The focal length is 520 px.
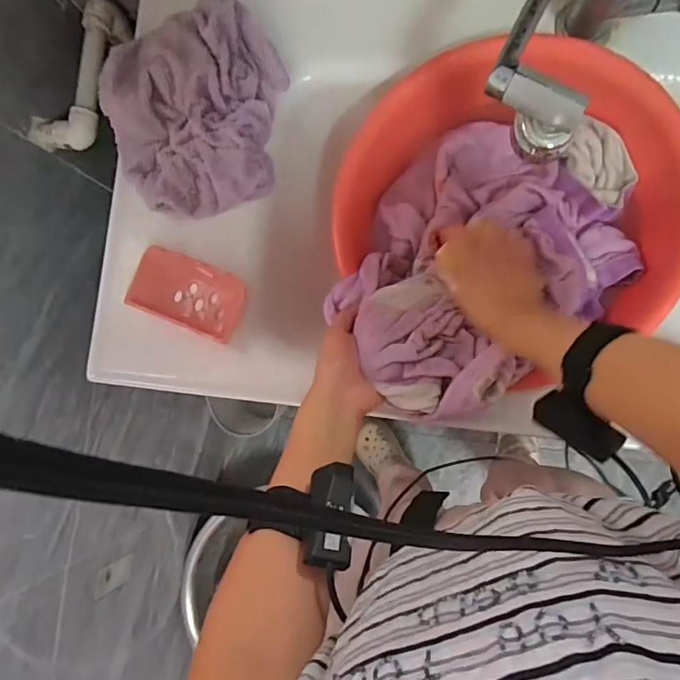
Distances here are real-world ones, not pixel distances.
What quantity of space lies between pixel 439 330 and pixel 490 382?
76 millimetres

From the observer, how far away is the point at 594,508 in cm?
37.2

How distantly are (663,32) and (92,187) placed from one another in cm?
81.0

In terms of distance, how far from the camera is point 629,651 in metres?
0.187

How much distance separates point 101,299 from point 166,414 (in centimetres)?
53.7

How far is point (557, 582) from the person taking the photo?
23.7 centimetres

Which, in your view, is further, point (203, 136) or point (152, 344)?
point (152, 344)

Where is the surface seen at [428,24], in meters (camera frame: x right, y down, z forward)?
(0.101, -0.356, 0.590)

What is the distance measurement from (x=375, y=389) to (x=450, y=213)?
227mm

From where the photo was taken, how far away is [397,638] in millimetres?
254

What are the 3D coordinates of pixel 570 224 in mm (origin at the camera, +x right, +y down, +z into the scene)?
(253, -126, 556)

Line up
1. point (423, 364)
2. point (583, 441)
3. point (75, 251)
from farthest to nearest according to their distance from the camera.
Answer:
point (75, 251), point (423, 364), point (583, 441)

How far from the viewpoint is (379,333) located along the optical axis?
1.664ft

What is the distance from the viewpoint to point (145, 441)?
105.2cm

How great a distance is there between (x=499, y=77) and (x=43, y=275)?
69.4 centimetres

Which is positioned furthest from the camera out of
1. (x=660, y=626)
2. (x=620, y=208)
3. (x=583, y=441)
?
(x=620, y=208)

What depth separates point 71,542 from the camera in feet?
2.941

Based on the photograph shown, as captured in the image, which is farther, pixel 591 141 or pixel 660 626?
pixel 591 141

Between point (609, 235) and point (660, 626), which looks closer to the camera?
point (660, 626)

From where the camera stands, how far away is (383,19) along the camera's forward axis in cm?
58.4

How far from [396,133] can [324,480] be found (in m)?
0.395

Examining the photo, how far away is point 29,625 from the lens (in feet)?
2.650

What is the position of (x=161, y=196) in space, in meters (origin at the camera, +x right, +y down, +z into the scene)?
(-0.195, -0.157, 0.585)
